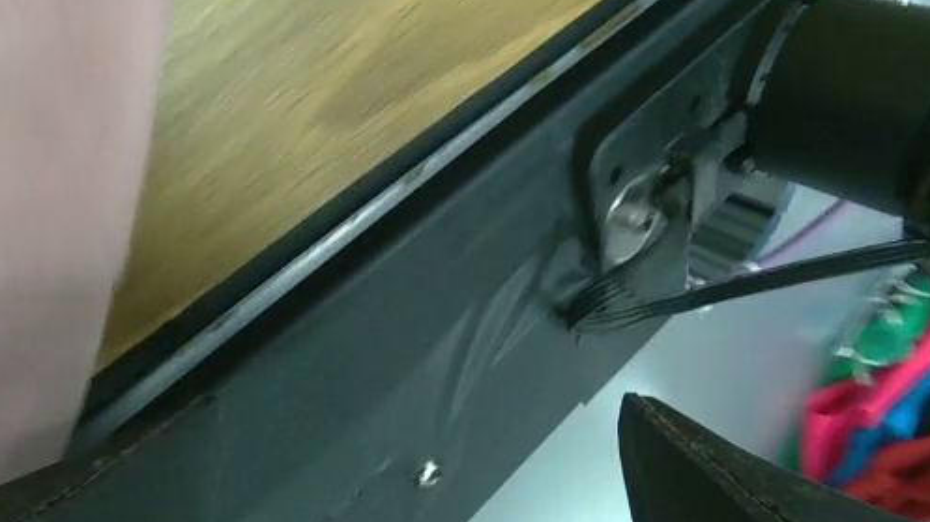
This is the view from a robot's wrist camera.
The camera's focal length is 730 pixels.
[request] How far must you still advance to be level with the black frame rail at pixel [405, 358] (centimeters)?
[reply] 4cm
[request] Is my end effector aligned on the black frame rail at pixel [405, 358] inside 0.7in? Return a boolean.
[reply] false
